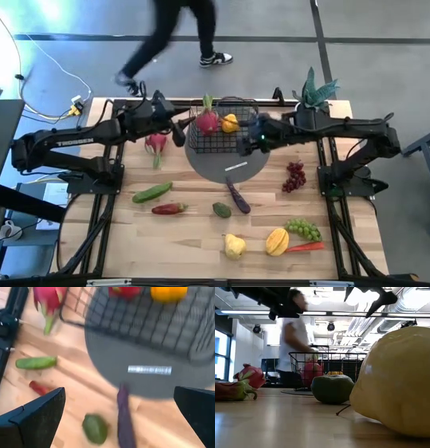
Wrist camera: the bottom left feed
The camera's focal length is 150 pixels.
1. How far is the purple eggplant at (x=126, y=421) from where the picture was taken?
328mm
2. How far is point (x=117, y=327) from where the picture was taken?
377mm
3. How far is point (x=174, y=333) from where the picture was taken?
326mm
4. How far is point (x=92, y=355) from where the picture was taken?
402mm
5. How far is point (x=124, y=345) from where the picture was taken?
368mm
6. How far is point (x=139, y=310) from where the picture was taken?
356mm
